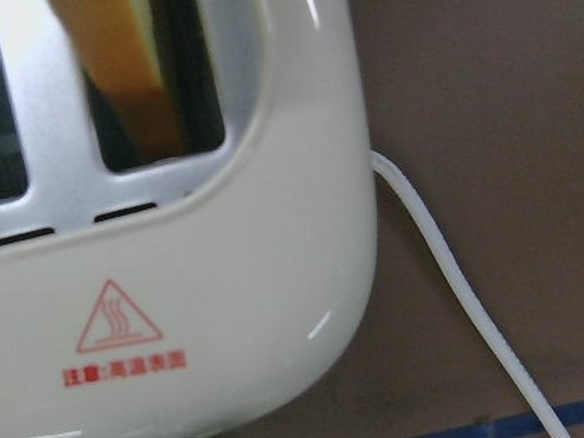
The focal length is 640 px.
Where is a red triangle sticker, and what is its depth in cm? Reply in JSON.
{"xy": [116, 324], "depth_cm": 13.1}
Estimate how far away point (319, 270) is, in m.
0.13
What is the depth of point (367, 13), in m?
0.28
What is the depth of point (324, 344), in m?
0.14
